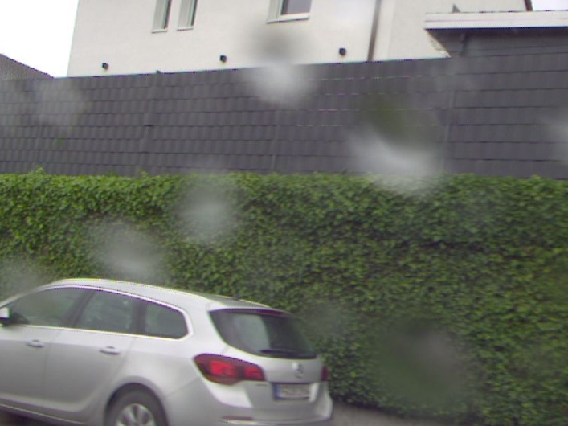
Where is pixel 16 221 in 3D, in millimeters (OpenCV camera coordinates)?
(-4174, 152, 12852)

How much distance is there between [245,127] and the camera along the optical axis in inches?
447

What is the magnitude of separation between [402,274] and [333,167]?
196cm

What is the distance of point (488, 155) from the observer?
361 inches

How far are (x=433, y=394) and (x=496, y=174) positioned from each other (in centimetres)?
253

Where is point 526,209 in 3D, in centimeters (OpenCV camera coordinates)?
(252, -4, 815)

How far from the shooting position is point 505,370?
7945 millimetres

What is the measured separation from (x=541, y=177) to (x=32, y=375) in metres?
5.40

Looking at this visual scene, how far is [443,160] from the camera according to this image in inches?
376

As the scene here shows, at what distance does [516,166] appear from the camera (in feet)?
29.6

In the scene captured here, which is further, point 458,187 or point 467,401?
point 458,187

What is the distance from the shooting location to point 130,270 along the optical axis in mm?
11223

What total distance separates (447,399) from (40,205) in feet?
23.8

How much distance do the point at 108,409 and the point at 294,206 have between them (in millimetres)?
3896

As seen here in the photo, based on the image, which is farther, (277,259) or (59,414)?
(277,259)

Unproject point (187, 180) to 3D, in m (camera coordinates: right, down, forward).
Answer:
(-1.28, -0.40, 10.97)

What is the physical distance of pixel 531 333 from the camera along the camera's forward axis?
7881 mm

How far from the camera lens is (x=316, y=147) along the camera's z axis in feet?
34.7

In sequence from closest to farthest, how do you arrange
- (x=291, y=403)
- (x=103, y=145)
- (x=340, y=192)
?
1. (x=291, y=403)
2. (x=340, y=192)
3. (x=103, y=145)

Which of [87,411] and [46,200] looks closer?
[87,411]

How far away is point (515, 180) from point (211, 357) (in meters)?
4.08

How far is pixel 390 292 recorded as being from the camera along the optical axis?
29.0 ft

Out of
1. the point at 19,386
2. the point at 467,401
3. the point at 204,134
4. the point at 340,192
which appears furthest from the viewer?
the point at 204,134
